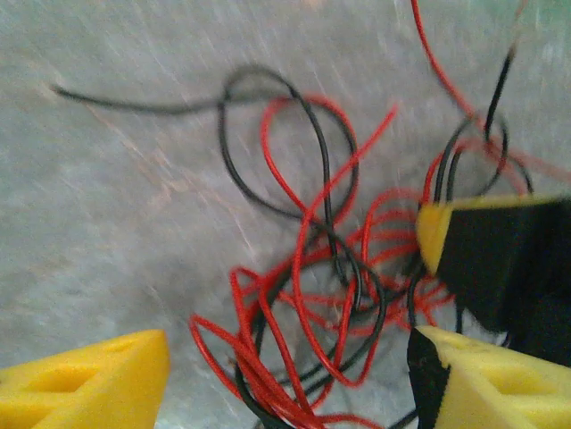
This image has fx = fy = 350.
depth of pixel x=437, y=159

The z-distance from the camera to pixel x=437, y=159 is 22.5 cm.

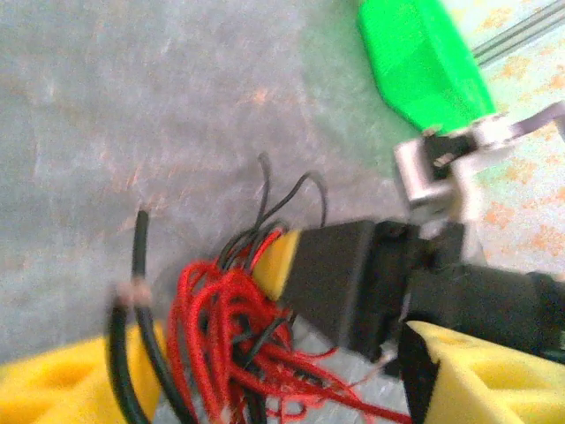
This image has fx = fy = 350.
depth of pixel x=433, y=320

The z-distance from the camera to pixel x=433, y=320 is 12.7 cm.

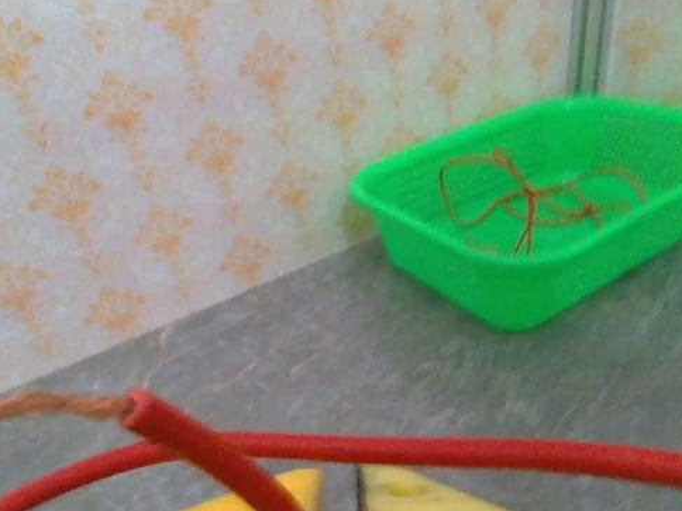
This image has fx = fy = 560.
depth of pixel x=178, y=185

The z-distance from the camera to pixel x=178, y=185 is 53.3 cm.

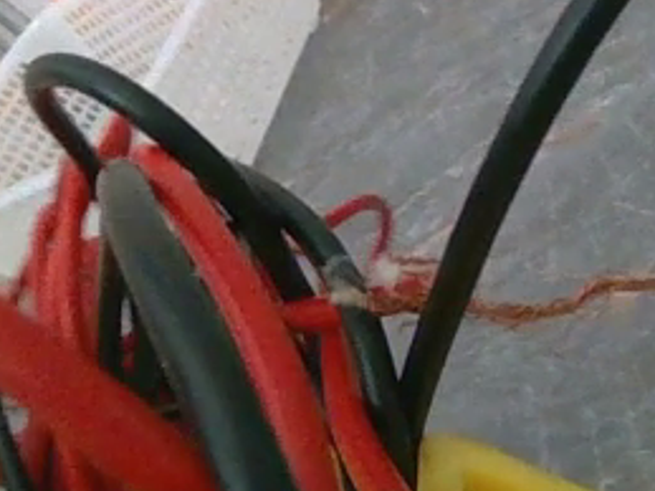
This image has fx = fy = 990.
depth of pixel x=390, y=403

The z-distance from the camera to pixel x=390, y=403 is 8.6 cm.

